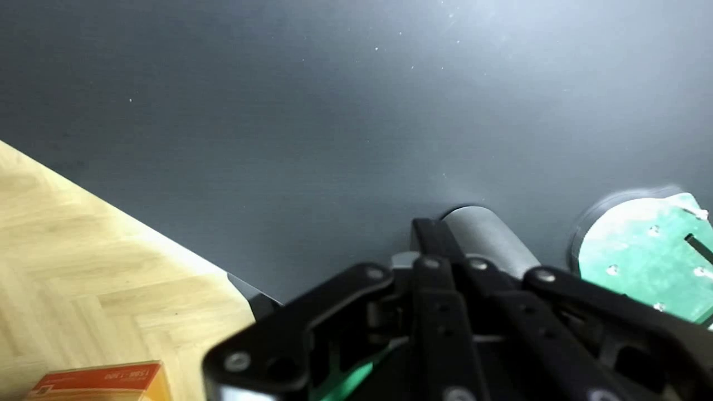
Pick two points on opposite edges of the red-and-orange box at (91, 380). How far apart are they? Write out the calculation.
Real size ≈ 48.8 cm
Opposite edges: (39, 380), (167, 380)
Size in pixels = 167 - 39 = 128 px
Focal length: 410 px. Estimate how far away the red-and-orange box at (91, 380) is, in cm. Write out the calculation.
Depth = focal length × real size / size in pixels = 410 × 48.8 / 128 = 156.3 cm
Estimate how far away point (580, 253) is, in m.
0.538
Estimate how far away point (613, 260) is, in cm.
54.4
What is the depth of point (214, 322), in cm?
142.3
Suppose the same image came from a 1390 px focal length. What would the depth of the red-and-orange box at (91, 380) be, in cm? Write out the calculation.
Depth = focal length × real size / size in pixels = 1390 × 48.8 / 128 = 529.9 cm
